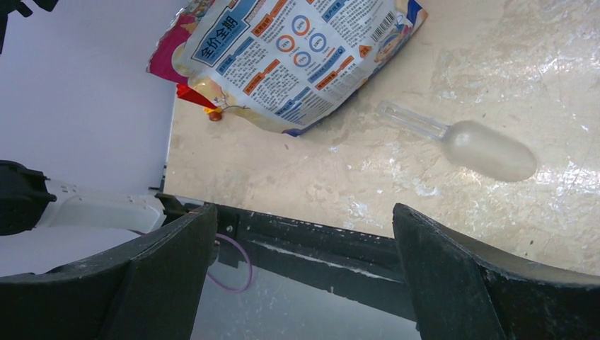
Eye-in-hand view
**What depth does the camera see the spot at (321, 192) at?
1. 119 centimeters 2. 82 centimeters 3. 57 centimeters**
3. 57 centimeters

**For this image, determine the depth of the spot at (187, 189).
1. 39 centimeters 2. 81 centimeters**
2. 81 centimeters

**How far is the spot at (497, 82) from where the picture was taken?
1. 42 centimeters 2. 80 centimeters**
1. 42 centimeters

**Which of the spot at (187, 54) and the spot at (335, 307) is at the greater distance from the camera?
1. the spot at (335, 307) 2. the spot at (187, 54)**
1. the spot at (335, 307)

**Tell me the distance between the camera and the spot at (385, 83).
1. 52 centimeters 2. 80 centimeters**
1. 52 centimeters

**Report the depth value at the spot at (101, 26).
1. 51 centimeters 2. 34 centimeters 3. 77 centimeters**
3. 77 centimeters

